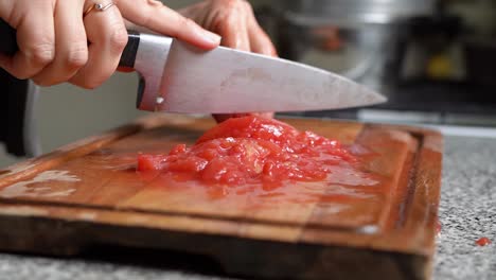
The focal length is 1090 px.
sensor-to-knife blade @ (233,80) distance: 32.2 inches.
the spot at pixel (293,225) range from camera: 23.9 inches.
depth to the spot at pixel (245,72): 32.2 inches.
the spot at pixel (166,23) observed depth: 30.6 inches.
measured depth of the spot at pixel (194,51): 31.4 inches.
